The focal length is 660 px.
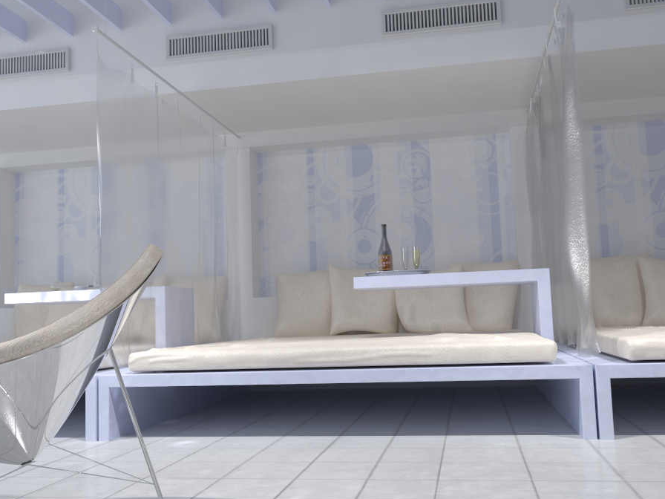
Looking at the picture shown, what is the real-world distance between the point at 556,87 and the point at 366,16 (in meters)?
1.34

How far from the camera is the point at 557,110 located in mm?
3283

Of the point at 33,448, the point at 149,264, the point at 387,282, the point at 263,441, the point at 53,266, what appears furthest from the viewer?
the point at 53,266

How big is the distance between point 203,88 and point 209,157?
56 cm

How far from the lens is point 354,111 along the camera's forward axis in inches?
187

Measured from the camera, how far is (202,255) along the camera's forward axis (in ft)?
14.5

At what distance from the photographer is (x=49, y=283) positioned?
5671mm

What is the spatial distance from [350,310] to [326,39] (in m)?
1.84

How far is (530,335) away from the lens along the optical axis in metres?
3.22

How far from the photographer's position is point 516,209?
4.74 meters

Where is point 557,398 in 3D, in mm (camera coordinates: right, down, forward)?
(1171, 774, 3380)

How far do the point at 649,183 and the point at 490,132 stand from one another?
1.21 metres

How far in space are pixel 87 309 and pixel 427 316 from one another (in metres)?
3.24

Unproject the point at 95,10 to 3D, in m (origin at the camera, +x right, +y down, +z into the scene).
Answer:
(-1.45, -1.46, 4.09)

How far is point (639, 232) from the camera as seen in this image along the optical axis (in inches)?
186

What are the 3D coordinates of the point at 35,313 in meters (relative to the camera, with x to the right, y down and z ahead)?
(-2.37, 0.51, 5.33)

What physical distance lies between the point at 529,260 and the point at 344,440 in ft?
7.97

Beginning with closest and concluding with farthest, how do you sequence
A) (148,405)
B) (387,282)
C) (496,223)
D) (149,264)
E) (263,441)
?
(149,264)
(263,441)
(148,405)
(387,282)
(496,223)

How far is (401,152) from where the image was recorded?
5154 millimetres

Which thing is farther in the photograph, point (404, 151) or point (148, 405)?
point (404, 151)

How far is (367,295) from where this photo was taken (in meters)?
4.77

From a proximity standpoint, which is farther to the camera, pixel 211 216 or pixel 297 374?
pixel 211 216
